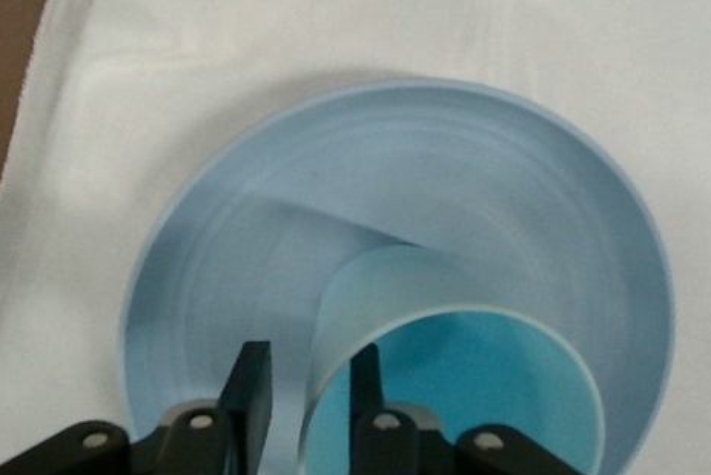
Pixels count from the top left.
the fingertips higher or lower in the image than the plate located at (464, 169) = lower
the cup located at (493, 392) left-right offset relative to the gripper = 59 millimetres to the right
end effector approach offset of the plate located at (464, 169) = 60 millimetres
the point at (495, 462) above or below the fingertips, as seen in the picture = below
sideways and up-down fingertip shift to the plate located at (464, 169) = 54 millimetres to the right, then 59 millimetres up
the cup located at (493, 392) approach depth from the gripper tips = 29 millimetres
